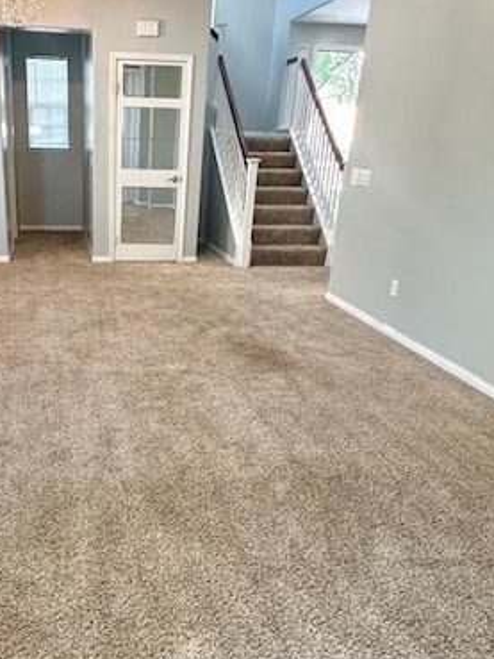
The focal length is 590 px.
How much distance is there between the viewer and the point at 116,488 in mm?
2226

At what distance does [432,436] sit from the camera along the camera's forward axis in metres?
3.03

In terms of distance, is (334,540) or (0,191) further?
(0,191)

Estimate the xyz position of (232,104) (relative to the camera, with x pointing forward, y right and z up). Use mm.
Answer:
(7027, -254, 2494)

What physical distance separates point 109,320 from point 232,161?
128 inches

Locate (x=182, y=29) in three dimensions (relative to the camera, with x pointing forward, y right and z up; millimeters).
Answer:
(6140, -716, 2936)

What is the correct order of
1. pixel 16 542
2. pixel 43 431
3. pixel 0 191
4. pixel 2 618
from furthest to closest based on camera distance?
pixel 0 191
pixel 43 431
pixel 16 542
pixel 2 618

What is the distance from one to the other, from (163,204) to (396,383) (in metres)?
3.83

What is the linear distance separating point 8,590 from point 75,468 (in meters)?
0.73

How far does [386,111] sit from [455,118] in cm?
75

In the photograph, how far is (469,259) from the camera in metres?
3.80

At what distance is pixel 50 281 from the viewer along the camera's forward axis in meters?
5.38

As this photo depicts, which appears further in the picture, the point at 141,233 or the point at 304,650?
the point at 141,233

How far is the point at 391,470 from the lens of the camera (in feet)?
8.68

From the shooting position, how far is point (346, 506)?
2324mm

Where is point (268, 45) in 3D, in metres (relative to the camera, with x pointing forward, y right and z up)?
(9.24, 0.17, 4.06)

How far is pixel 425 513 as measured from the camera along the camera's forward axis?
235cm

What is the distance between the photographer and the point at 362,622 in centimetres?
174

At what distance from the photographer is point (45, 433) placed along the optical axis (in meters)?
2.58

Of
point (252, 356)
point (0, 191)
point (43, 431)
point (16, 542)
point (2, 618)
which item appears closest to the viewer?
point (2, 618)

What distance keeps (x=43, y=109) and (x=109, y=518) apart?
682 cm

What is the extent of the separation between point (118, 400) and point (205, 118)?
15.9 feet

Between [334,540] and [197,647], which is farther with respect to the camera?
[334,540]
